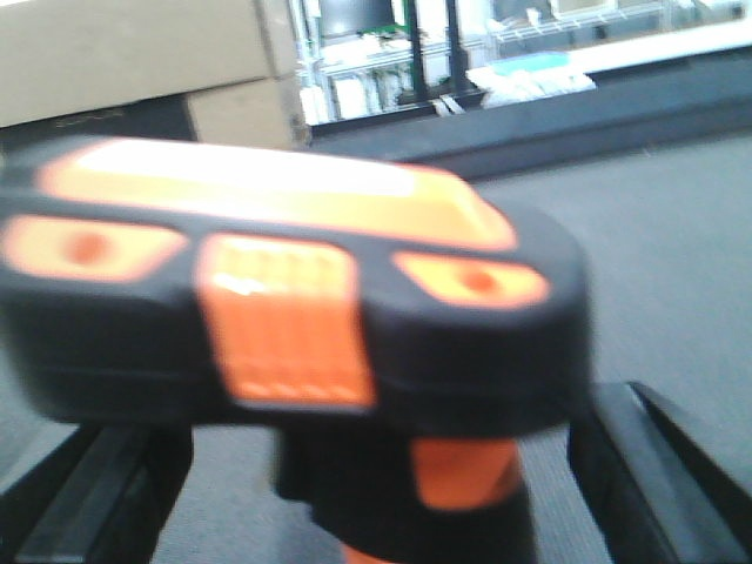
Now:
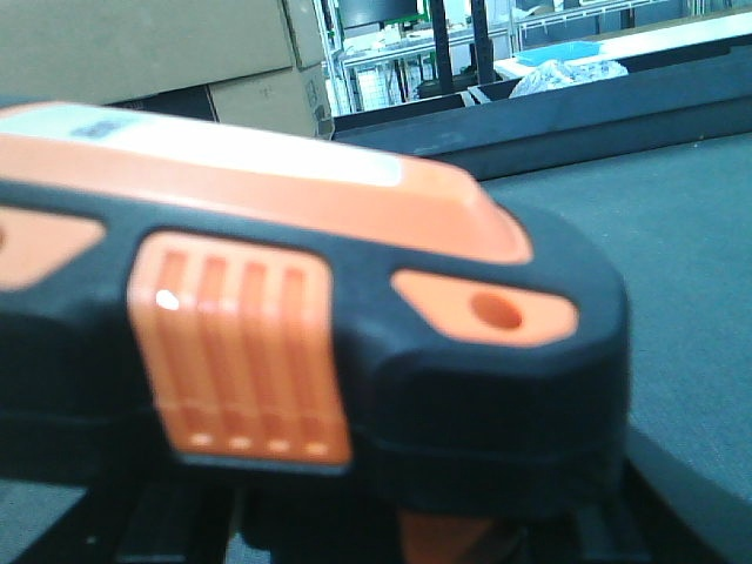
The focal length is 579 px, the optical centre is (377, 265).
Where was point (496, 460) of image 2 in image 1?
moved
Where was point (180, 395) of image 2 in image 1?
moved
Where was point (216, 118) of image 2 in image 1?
[197, 125]
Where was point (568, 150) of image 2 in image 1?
[528, 157]
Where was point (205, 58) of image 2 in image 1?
[183, 67]
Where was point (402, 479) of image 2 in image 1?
moved
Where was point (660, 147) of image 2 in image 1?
[614, 154]
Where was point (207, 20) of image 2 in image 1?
[185, 31]
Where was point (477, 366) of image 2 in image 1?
moved
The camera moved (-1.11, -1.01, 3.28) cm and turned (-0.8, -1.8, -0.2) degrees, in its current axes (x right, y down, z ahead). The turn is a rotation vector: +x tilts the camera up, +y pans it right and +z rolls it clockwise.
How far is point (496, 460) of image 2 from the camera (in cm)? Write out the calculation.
Same point in image 1: it moved, so can't triangulate
Estimated depth ~ 6.1 cm
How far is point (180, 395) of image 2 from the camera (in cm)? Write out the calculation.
Same point in image 1: it moved, so can't triangulate
Estimated depth ~ 6.2 cm
